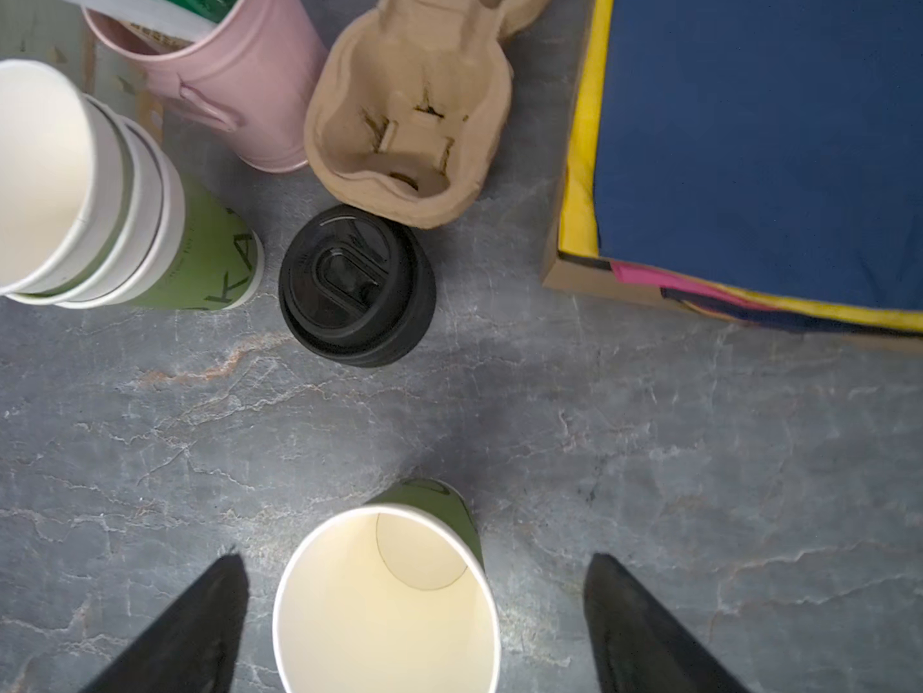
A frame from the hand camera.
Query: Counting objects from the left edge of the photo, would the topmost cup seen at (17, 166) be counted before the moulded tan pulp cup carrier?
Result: Yes.
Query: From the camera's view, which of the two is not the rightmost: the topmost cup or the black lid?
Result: The topmost cup.
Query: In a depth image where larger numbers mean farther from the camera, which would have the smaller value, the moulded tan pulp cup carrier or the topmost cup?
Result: The topmost cup.
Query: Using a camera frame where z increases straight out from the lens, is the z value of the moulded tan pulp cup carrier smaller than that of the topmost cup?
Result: No.
